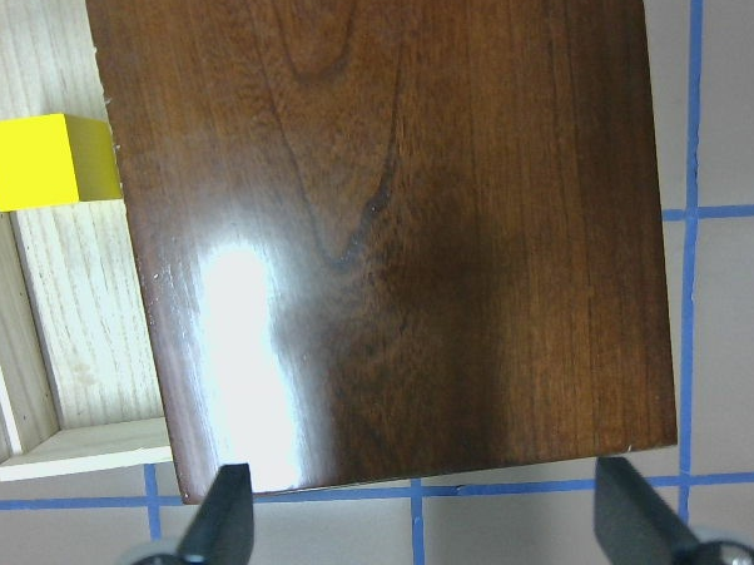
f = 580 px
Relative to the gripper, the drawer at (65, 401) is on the left.
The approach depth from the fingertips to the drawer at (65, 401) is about 28.9 centimeters.
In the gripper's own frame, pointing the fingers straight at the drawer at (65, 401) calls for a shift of 25.5 centimeters left and 8.0 centimeters down.
